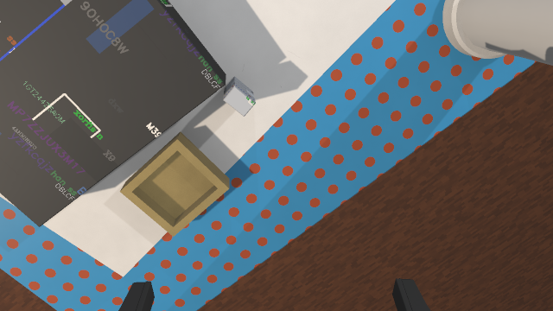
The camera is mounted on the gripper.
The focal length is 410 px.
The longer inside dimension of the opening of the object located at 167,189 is 6.3 centimetres.
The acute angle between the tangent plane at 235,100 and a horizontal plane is 0°.
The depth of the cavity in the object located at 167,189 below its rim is 1.8 centimetres.
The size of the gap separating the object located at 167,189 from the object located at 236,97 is 6.3 centimetres.
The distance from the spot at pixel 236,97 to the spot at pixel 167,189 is 13.7 centimetres.
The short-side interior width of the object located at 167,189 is 5.6 centimetres.
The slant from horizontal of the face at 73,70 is 0°.
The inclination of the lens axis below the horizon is 69°.
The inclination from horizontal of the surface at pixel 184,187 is 0°.
